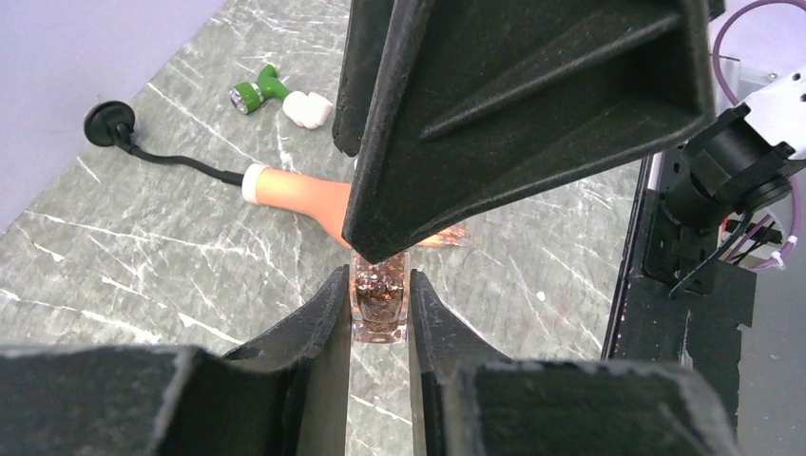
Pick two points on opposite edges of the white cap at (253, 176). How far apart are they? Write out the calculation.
Physical size ~ 4.6 cm
Edge pixels: (246, 200), (258, 163)
Size in the image = sqrt((258 - 246)**2 + (200 - 163)**2) = 39 px
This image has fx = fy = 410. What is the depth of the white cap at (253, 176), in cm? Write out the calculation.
Depth = focal length * physical size / size in the image = 410 * 4.6 / 39 = 48.4 cm
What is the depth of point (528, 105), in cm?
8.6
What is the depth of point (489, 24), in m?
0.07
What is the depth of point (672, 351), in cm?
41.1
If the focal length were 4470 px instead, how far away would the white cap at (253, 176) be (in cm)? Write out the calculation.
Depth = focal length * physical size / size in the image = 4470 * 4.6 / 39 = 527.2 cm
